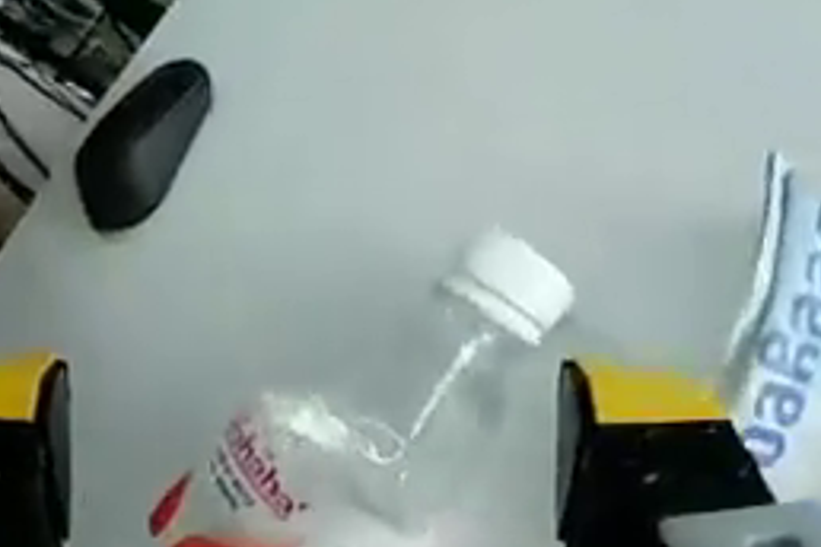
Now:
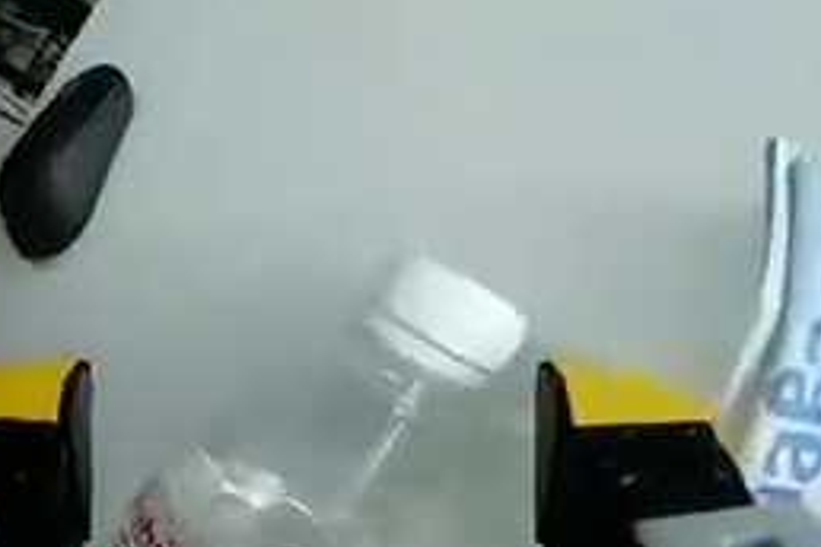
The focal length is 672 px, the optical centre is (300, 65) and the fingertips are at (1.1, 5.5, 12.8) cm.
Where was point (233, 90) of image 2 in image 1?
[312, 91]
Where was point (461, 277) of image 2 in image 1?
[526, 247]
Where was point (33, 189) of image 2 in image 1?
[112, 170]
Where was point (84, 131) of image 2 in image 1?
[165, 120]
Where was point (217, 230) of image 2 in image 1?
[292, 213]
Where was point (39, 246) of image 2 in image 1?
[113, 221]
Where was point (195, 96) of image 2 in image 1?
[269, 93]
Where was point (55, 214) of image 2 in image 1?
[131, 194]
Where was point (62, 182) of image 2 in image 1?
[139, 166]
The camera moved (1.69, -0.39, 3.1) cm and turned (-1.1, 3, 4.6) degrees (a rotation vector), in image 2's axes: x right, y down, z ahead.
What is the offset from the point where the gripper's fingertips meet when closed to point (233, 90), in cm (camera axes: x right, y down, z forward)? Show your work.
Match in image 1: (312, 91)
Lens distortion: small
Without the rotation = (312, 91) rotated by (1.1, -3, -4.6) degrees = (278, 78)
Disparity in x = 278 - 233 = 45 px
Pixels from centre = 278 - 300 = -22 px
Depth = (focal length × move right - pixels from centre × move ahead) / disparity = (672 × 1.69 - (-22) × 3.1) / 45 = (1135.68 - (-68.2)) / 45 = 1203.88 / 45 = 26.8 cm
Right of the camera = (x - centre x) × depth / focal length = (233 - 300) × 26.8 / 672 = -2.7 cm
Down from the camera = (y - centre y) × depth / focal length = (90 - 65) × 26.8 / 672 = 1.0 cm
From the fingertips = (right, down, depth) - fingertips = (-2.7, 1.0, 26.8) - (1.1, 5.5, 12.8) = (-3.8, -4.5, 14.0) cm
If I closed now, would that point be between the fingertips? no
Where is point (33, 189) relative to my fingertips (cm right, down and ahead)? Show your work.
Match in image 1: (112, 170)
Lens distortion: too large to triangulate
Depth ≈ 28.4 cm
Right of the camera ≈ -12.1 cm
Down from the camera ≈ 5.6 cm
From the fingertips = (right, down, depth) - fingertips = (-12.1, 5.6, 28.4) - (1.1, 5.5, 12.8) = (-13.2, 0.1, 15.6) cm
If I closed now, would that point be between the fingertips? no
